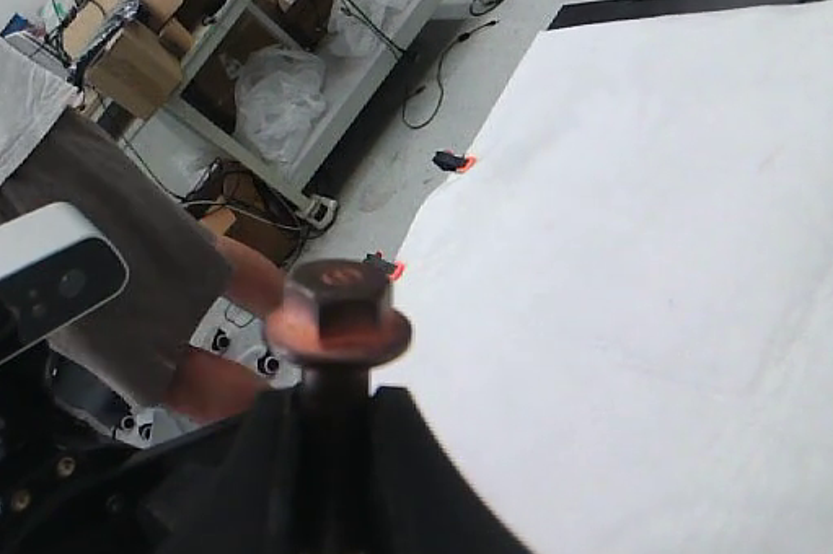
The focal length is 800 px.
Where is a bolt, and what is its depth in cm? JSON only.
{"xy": [336, 325], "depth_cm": 10.0}
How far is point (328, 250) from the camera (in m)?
2.464
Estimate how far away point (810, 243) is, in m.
0.470
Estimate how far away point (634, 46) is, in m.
0.700
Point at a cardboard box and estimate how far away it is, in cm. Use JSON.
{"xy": [136, 72], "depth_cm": 217.4}
